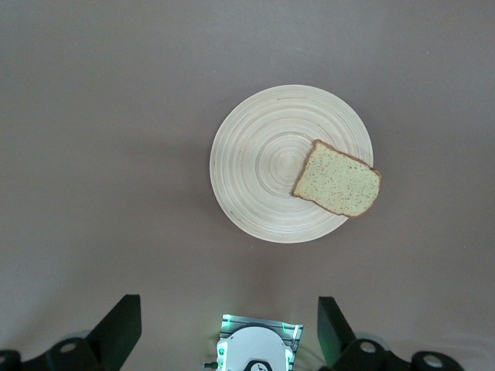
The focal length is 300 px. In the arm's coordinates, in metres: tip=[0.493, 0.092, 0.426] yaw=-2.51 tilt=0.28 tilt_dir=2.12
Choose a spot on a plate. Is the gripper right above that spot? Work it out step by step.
Plate: pixel (264, 141)
Where the gripper would land: (248, 140)
Offset right in the image ≈ 0.028 m
Offset up in the image ≈ -0.002 m
Image right, in the arm's axes = (cos(yaw), sin(yaw)) = (cos(-2.51), sin(-2.51)) = (-0.807, -0.590)
Image up, in the arm's axes = (-sin(yaw), cos(yaw)) = (0.590, -0.807)
Move = offset right × image right + offset up × image up = 0.028 × (-0.807, -0.590) + (-0.002) × (0.590, -0.807) = (-0.024, -0.015) m
Target = tip + move = (0.493, 0.092) + (-0.024, -0.015) = (0.469, 0.077) m
Distance to move = √((-0.024)² + (-0.015)²) = 0.028 m
Lined up (within 0.02 m)? 0.028 ≥ 0.02, so no
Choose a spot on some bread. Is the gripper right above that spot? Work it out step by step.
Bread: pixel (336, 181)
Where the gripper would land: (248, 140)
Offset right in the image ≈ 0.158 m
Offset up in the image ≈ -0.071 m
Image right, in the arm's axes = (cos(yaw), sin(yaw)) = (cos(-2.51), sin(-2.51)) = (-0.807, -0.590)
Image up, in the arm's axes = (-sin(yaw), cos(yaw)) = (0.590, -0.807)
Move = offset right × image right + offset up × image up = 0.158 × (-0.807, -0.590) + (-0.071) × (0.590, -0.807) = (-0.169, -0.036) m
Target = tip + move = (0.493, 0.092) + (-0.169, -0.036) = (0.324, 0.056) m
Distance to move = √((-0.169)² + (-0.036)²) = 0.173 m
Lined up (within 0.02 m)? 0.173 ≥ 0.02, so no
